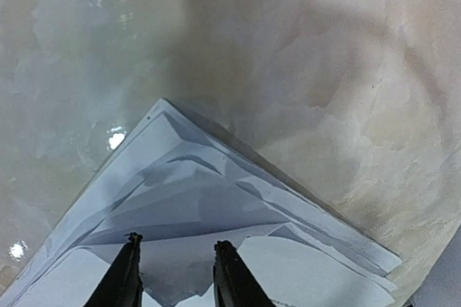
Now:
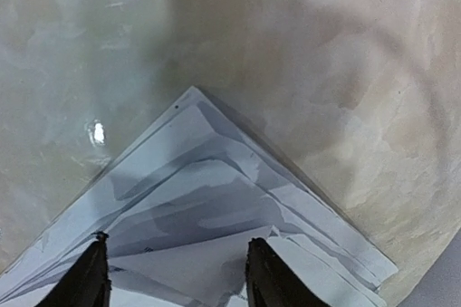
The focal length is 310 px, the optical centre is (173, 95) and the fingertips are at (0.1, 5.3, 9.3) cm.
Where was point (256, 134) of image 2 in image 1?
[227, 138]
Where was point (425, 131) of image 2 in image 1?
[408, 123]
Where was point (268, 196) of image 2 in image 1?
[249, 195]
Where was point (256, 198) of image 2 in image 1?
[238, 196]
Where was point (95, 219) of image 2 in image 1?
[87, 222]
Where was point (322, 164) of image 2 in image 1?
[301, 162]
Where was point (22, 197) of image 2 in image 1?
[24, 207]
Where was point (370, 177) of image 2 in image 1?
[355, 172]
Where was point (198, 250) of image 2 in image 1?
[185, 244]
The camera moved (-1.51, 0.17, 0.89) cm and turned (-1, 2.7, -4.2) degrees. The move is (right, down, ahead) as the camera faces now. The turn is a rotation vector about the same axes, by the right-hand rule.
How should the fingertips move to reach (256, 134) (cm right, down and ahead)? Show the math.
Same point in image 1: (227, 138)
Lens distortion: small
Corrected for the turn = (227, 138) rotated by (1, -2.7, 4.2) degrees = (209, 135)
Parallax in x = 209 − 256 = -47 px
Pixels from centre = 209 − 173 = 36 px
Depth = (focal length × move right − pixels from centre × move ahead) / parallax = (310 × (-1.51) − 36 × 0.89) / (-47) = (-468.1 − 32.04) / (-47) = -500.14 / (-47) = 10.6 cm
Right of the camera = (x − centre x) × depth / focal length = (256 − 173) × 10.6 / 310 = 2.8 cm
Down from the camera = (y − centre y) × depth / focal length = (134 − 95) × 10.6 / 310 = 1.3 cm
From the fingertips = (right, down, depth) − fingertips = (2.8, 1.3, 10.6) − (0.1, 5.3, 9.3) = (2.7, -4.0, 1.3) cm
Between the fingers? no
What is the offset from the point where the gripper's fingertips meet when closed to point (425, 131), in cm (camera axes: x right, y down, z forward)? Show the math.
Same point in image 1: (408, 123)
Lens distortion: too large to triangulate
Estimated depth ≈ 11.0 cm
Right of the camera ≈ 11.7 cm
Down from the camera ≈ 1.7 cm
From the fingertips = (right, down, depth) − fingertips = (11.7, 1.7, 11.0) − (0.1, 5.3, 9.3) = (11.6, -3.6, 1.7) cm
Between the fingers? no
